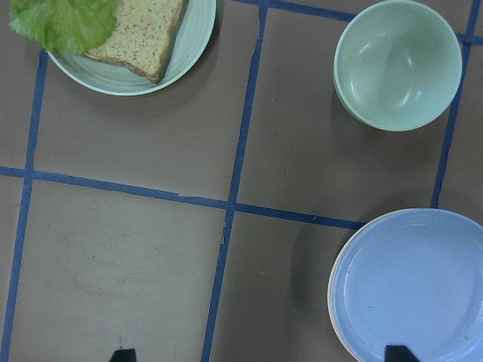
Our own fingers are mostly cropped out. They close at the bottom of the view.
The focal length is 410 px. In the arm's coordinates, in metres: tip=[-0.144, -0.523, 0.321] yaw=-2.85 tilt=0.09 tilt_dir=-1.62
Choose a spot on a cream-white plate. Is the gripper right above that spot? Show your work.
Cream-white plate: pixel (108, 79)
Spot straight below the gripper: (230, 251)
Error right in the image ≈ -0.137 m
Error up in the image ≈ 0.204 m
Image right, in the arm's axes = (cos(yaw), sin(yaw)) = (cos(-2.85), sin(-2.85)) = (-0.958, -0.287)
Image up, in the arm's axes = (-sin(yaw), cos(yaw)) = (0.287, -0.958)
Move = error right × image right + error up × image up = -0.137 × (-0.958, -0.287) + 0.204 × (0.287, -0.958) = (0.190, -0.156) m
Target = tip + move = (-0.144, -0.523) + (0.190, -0.156) = (0.046, -0.679) m
Length of the move = √(0.190² + (-0.156)²) = 0.246 m
Lined up (within 0.02 m)? 0.246 ≥ 0.02, so no
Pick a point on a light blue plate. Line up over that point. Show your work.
Light blue plate: pixel (417, 279)
Spot straight below the gripper: (230, 251)
Error right in the image ≈ 0.226 m
Error up in the image ≈ -0.037 m
Image right, in the arm's axes = (cos(yaw), sin(yaw)) = (cos(-2.85), sin(-2.85)) = (-0.958, -0.287)
Image up, in the arm's axes = (-sin(yaw), cos(yaw)) = (0.287, -0.958)
Move = error right × image right + error up × image up = 0.226 × (-0.958, -0.287) + (-0.037) × (0.287, -0.958) = (-0.227, -0.029) m
Target = tip + move = (-0.144, -0.523) + (-0.227, -0.029) = (-0.371, -0.552) m
Length of the move = √((-0.227)² + (-0.029)²) = 0.229 m
Already lined up (within 0.02 m)? 0.229 ≥ 0.02, so no
